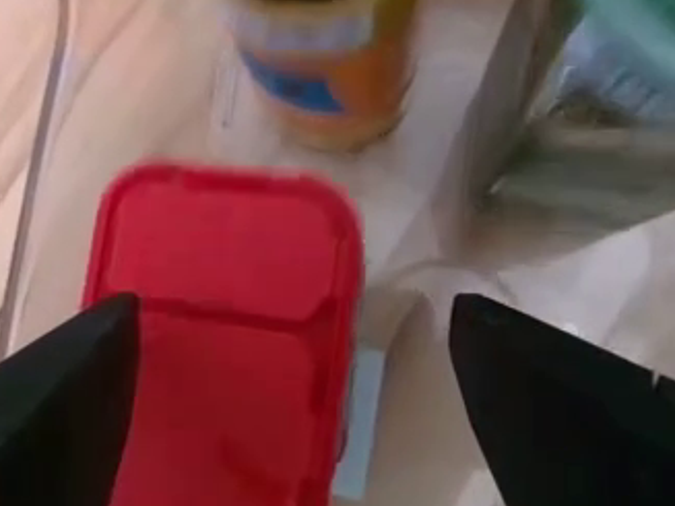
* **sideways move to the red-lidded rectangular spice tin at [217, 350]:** left 14mm
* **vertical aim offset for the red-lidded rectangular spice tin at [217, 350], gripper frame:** down 4mm
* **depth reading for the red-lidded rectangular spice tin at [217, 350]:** 111mm
